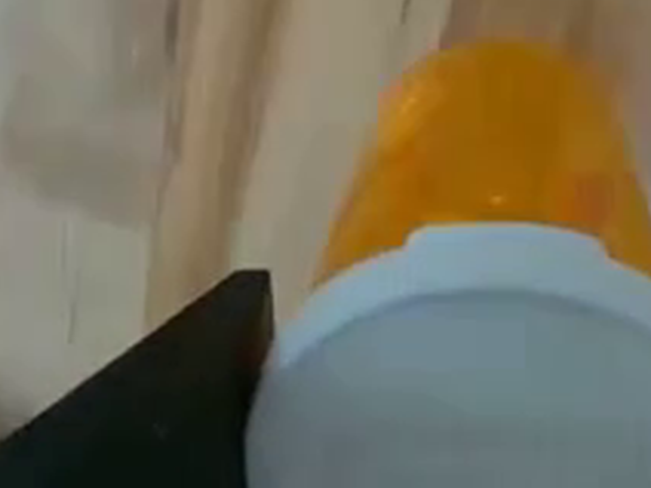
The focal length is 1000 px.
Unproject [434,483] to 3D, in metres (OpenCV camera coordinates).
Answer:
(0.009, 0.019, 0.083)

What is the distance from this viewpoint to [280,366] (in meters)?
0.081

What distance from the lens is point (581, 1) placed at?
0.478 ft

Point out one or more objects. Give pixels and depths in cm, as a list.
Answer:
- white cap (505, 428): 8.0 cm

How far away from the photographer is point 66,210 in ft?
0.630

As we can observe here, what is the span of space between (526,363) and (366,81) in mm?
92

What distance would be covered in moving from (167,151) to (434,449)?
11.0cm

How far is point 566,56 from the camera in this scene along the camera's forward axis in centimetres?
14.8

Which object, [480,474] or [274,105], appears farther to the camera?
[274,105]

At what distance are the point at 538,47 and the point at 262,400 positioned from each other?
8.5 cm

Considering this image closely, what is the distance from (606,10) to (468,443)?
0.288 feet

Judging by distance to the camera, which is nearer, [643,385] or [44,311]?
[643,385]

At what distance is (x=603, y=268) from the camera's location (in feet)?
0.258

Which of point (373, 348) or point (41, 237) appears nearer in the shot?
point (373, 348)

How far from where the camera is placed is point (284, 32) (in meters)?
0.161

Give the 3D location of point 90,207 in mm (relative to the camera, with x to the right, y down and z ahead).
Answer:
(-44, -7, 190)

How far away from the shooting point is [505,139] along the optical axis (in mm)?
106

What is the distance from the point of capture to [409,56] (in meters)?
0.157
